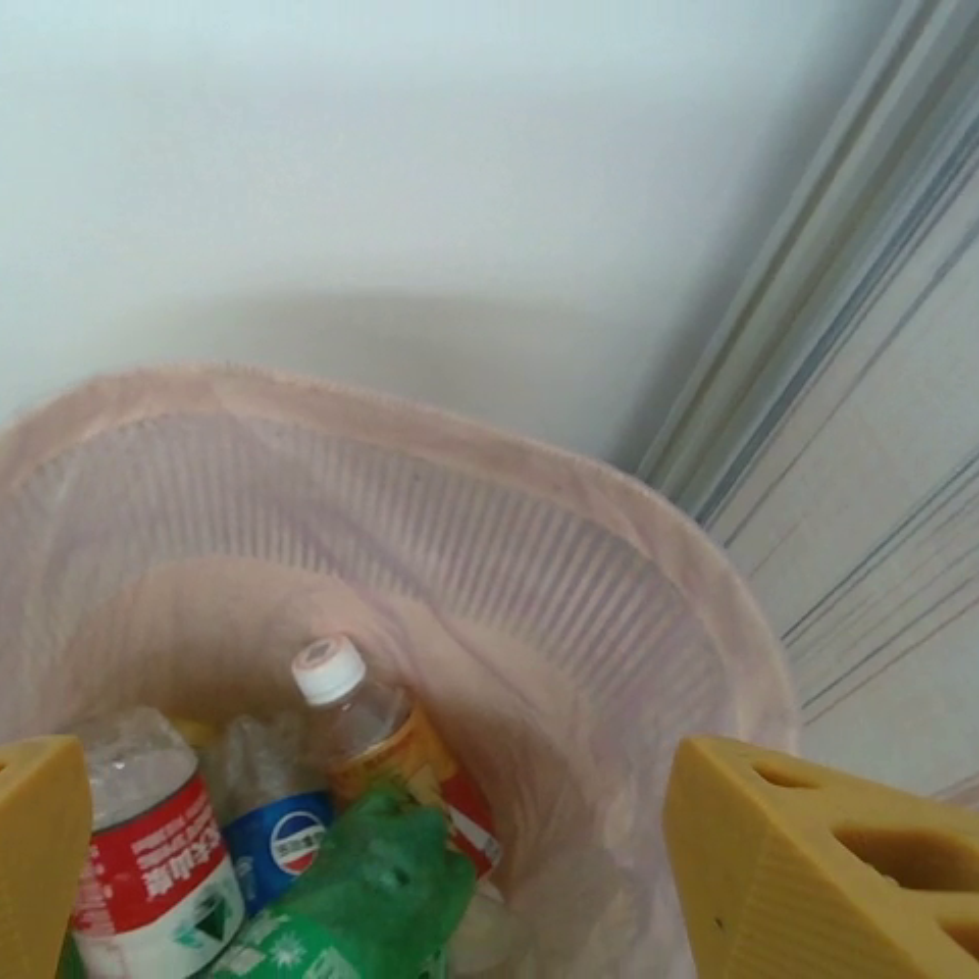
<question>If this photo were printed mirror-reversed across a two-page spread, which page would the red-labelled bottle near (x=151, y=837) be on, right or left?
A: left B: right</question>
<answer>B</answer>
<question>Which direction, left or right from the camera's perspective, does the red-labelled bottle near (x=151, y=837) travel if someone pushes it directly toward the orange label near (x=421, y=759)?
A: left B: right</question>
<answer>B</answer>
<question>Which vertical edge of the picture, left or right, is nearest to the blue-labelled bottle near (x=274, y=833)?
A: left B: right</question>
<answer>A</answer>
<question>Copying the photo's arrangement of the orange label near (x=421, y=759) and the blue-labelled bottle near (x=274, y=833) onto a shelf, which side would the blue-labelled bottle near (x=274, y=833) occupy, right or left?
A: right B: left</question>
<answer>B</answer>
